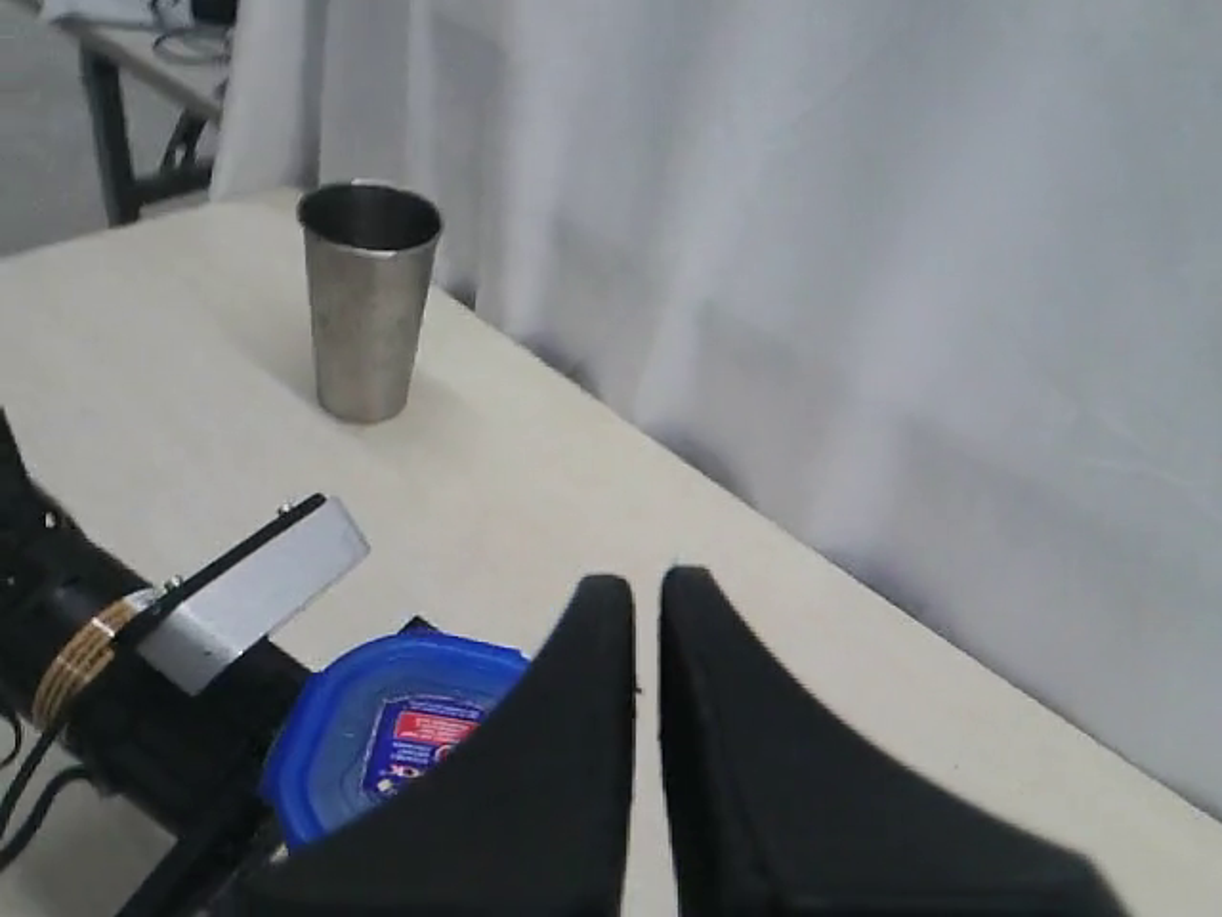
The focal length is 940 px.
> After mirroring the image top-to-bottom, which would appear higher, the steel cup or the blue lid?
the blue lid
> If the gripper always grabs whichever remaining object is closest to the camera, would it grab the blue lid earlier than the steel cup?
yes
> For which would a laser rangefinder at the camera measure a shorter light flight time: the steel cup or the blue lid?
the blue lid
